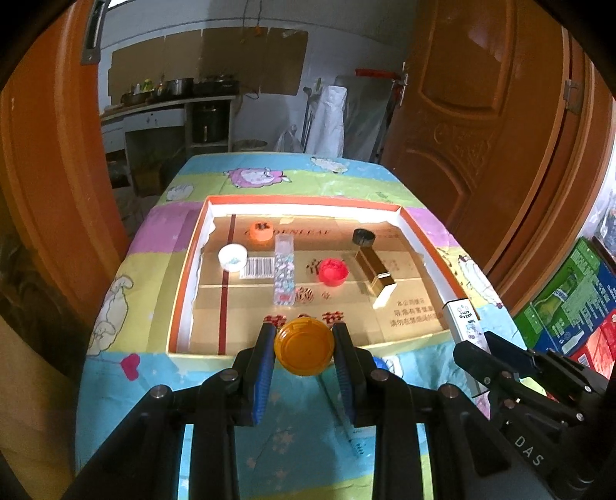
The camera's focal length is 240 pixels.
Of the orange round lid near [304, 348] and the shallow cardboard tray near [184, 277], the more distant from the viewpoint is the shallow cardboard tray.
Of the black cap near [364, 237] and the red cap near [332, 271], the more distant from the viewpoint is the black cap.
Of the orange cap near [260, 230] and the white cap near [233, 257], the more distant from the viewpoint is the orange cap.
The distance separating the gold box near [375, 273] and the white cap near [233, 257] is roughly 15.3 centimetres.
